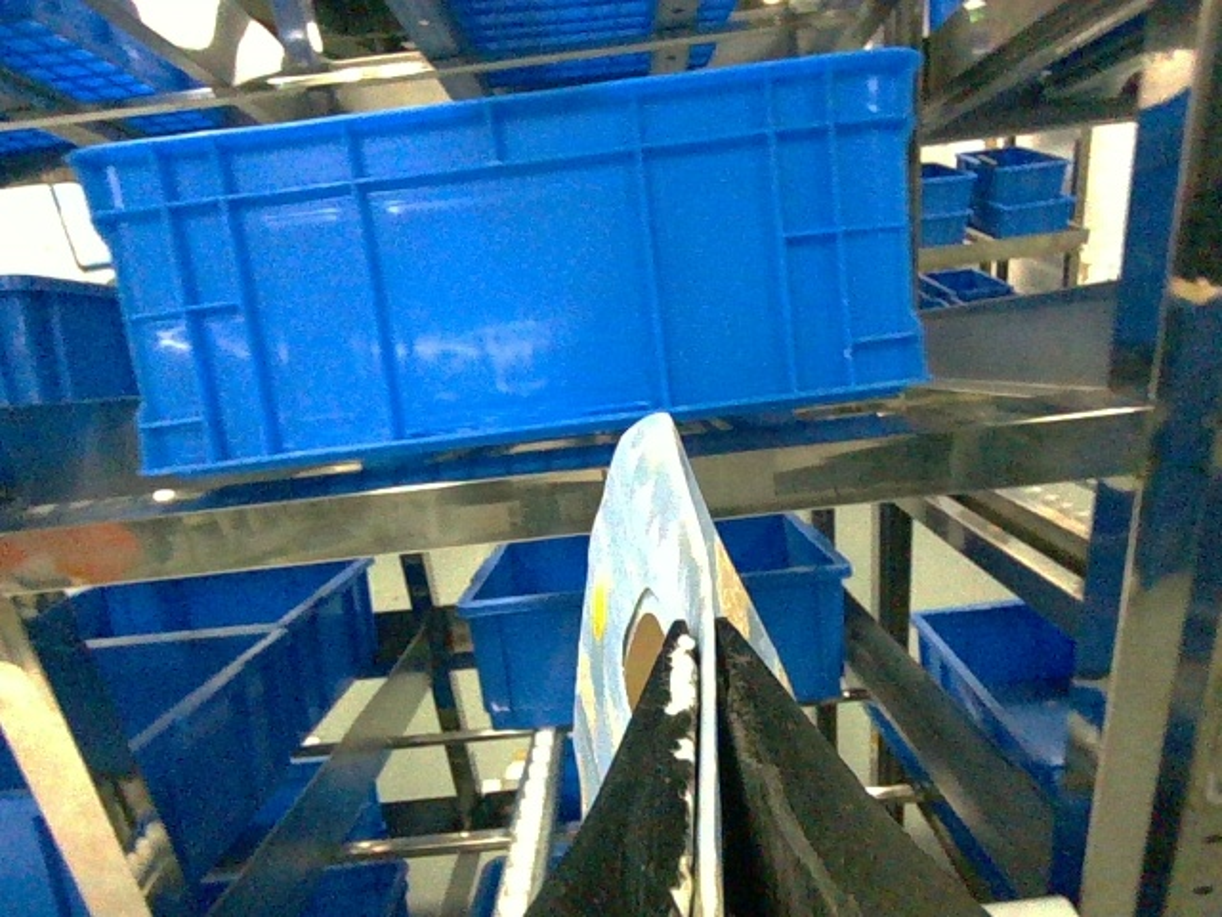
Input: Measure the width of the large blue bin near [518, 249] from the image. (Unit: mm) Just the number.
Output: 162
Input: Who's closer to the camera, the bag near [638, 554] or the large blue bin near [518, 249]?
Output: bag
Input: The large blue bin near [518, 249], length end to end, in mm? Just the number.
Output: 390
